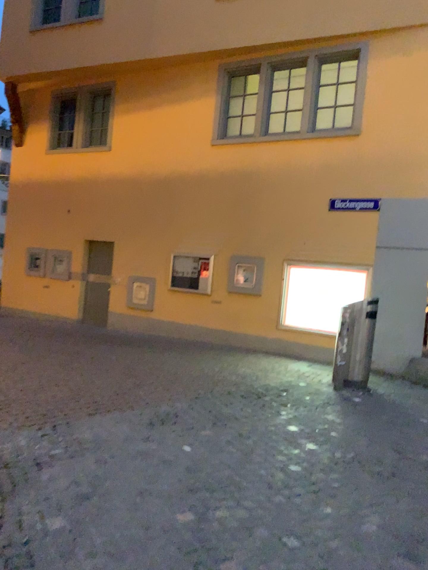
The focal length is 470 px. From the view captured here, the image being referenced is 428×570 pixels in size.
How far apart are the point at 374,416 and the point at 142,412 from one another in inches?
95.5

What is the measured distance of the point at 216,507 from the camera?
2.70m

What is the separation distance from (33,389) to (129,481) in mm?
2224

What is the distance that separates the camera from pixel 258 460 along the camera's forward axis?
3.47 m

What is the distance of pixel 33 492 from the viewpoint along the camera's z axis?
8.94 feet

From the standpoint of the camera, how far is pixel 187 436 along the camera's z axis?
3873 millimetres

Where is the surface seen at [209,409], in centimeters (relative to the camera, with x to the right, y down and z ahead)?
(-4, 128, 464)

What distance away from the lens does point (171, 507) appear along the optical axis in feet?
8.75

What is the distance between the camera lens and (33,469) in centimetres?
301

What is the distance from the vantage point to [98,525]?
2432 millimetres

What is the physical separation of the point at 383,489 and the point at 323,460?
1.69 ft

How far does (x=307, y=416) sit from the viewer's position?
15.5 ft

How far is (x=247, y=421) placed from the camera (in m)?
4.41

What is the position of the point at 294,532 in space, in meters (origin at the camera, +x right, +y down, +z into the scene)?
(0.43, 1.35, 2.53)

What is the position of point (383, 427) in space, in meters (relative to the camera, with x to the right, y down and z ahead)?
(1.66, 1.45, 4.61)
